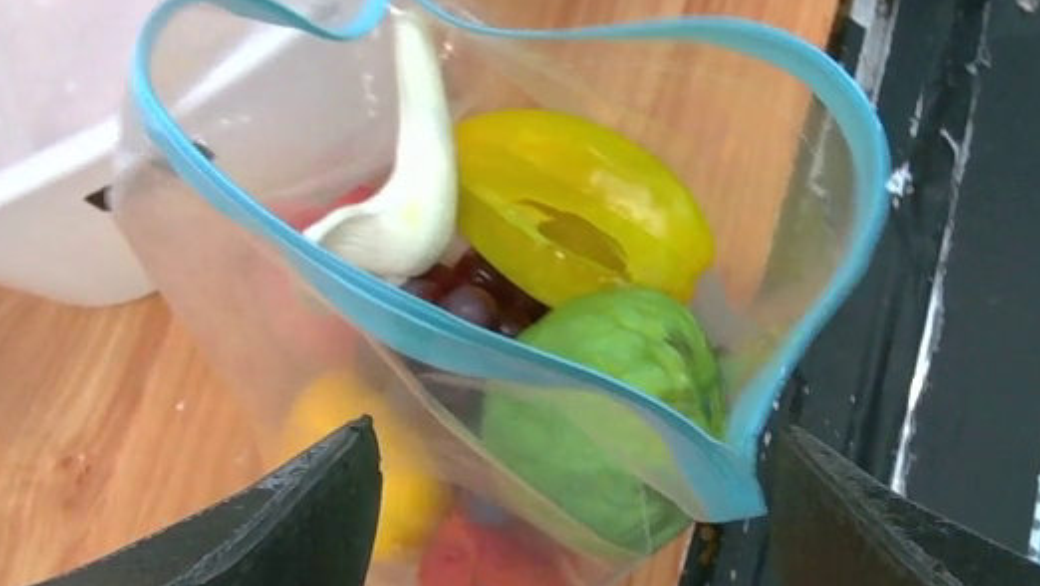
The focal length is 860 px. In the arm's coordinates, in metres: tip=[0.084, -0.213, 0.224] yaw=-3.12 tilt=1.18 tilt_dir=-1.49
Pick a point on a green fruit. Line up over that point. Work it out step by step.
Green fruit: pixel (632, 321)
Going straight down, the gripper lands at: (648, 525)
Error right in the image ≈ 0.005 m
Error up in the image ≈ 0.042 m
Image right, in the arm's axes = (cos(yaw), sin(yaw)) = (cos(-3.12), sin(-3.12)) = (-1.000, -0.022)
Image up, in the arm's axes = (-sin(yaw), cos(yaw)) = (0.022, -1.000)
Move = error right · image right + error up · image up = 0.005 · (-1.000, -0.022) + 0.042 · (0.022, -1.000) = (-0.004, -0.042) m
Target = tip + move = (0.084, -0.213) + (-0.004, -0.042) = (0.080, -0.255) m
Length of the move = √((-0.004)² + (-0.042)²) = 0.042 m
Lined up before moving (within 0.02 m)? 0.042 ≥ 0.02, so no
